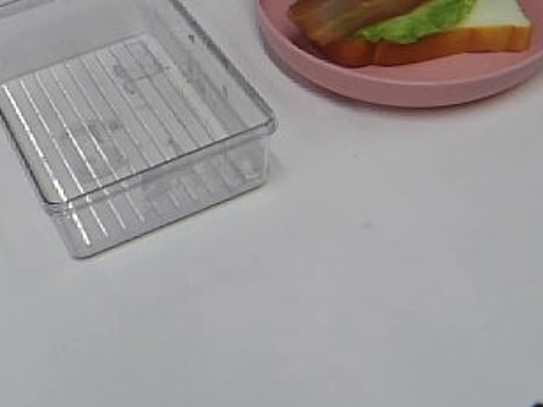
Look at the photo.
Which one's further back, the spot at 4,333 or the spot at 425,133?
The spot at 425,133.
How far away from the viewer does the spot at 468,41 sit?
56.4 centimetres.
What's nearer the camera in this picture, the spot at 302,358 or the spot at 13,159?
The spot at 302,358.
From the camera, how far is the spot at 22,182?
50.9 centimetres.
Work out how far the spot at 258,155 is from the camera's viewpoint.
48.4 centimetres.
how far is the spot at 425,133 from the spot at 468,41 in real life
7.5 centimetres.
